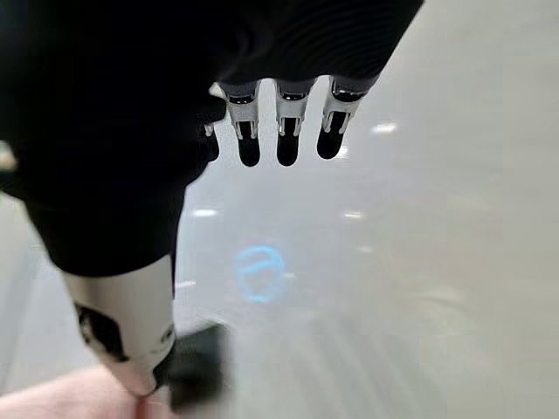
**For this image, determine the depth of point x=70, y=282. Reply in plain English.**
7.4 cm from the camera.

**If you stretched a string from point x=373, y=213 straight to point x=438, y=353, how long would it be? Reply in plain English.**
Estimated: 14.8 cm.

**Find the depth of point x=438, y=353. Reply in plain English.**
Point x=438, y=353 sits about 22.4 cm away.

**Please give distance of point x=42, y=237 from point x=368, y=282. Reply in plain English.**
Roughly 26.8 cm in a straight line.

